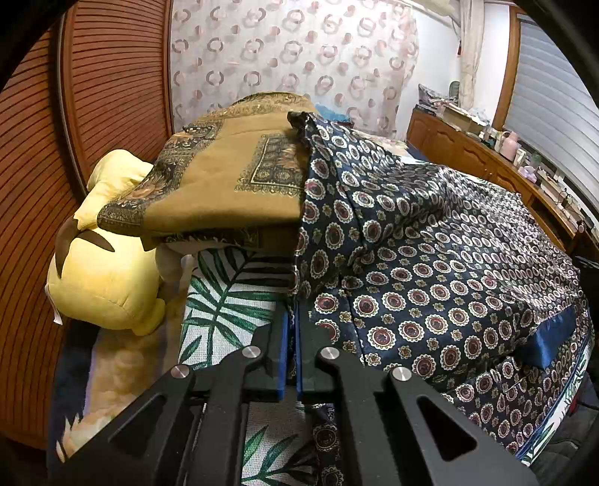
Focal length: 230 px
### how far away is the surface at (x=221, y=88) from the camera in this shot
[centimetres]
153.7cm

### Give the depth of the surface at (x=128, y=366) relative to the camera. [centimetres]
28.6cm

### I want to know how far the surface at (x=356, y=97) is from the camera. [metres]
1.728m

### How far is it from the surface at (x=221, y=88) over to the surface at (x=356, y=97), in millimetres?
1210mm

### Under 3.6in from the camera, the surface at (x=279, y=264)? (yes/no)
no

